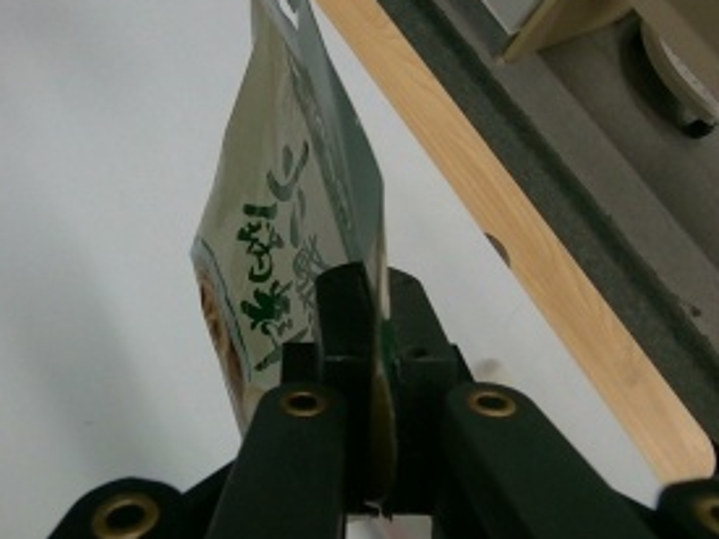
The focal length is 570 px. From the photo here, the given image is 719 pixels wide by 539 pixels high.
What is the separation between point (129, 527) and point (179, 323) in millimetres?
319

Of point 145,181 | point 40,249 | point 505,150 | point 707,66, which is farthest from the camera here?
point 505,150

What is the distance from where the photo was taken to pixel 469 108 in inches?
59.03

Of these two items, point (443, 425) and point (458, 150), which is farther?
point (458, 150)

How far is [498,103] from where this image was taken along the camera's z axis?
5.067ft

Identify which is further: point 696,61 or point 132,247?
point 696,61

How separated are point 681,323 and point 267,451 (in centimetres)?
159.1

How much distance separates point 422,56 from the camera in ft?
4.99

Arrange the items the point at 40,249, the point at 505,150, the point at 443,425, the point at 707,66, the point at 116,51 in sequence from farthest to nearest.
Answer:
the point at 505,150, the point at 707,66, the point at 116,51, the point at 40,249, the point at 443,425

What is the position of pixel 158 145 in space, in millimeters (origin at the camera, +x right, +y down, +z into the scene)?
(-148, -92, 408)

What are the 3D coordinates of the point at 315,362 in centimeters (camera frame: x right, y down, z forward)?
(-0.7, 1.4, 8.7)

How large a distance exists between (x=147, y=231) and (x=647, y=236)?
1448 millimetres

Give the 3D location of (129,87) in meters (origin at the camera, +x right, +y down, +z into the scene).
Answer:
(-0.175, -0.139, 0.420)

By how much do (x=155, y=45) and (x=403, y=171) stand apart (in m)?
0.23

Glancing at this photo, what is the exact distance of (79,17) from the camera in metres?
0.43

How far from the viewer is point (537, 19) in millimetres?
1510

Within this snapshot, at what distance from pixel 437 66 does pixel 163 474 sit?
4.625 feet

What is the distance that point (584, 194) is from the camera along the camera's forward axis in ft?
4.95

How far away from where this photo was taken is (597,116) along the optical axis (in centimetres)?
166.5

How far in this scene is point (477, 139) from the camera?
560 millimetres

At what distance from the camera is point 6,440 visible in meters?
0.30

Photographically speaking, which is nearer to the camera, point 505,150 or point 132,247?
point 132,247

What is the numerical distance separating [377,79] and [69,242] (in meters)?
0.32
